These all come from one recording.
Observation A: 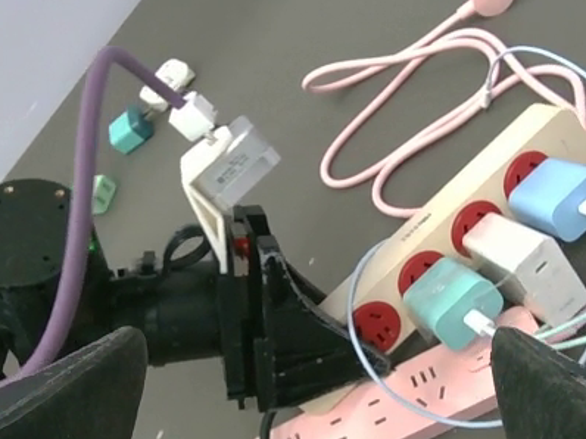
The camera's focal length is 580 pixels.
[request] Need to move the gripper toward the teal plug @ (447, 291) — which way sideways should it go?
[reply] right
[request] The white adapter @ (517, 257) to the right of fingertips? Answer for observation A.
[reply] Yes
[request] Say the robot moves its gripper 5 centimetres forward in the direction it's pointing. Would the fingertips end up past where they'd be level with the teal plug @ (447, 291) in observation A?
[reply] No
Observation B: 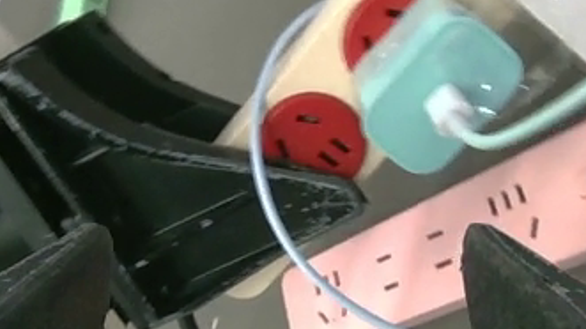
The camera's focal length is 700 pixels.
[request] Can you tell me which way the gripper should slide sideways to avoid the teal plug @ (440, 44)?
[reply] left
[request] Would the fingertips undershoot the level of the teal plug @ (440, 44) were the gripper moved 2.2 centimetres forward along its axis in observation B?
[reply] Yes
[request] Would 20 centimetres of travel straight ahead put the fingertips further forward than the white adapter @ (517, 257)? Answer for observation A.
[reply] Yes
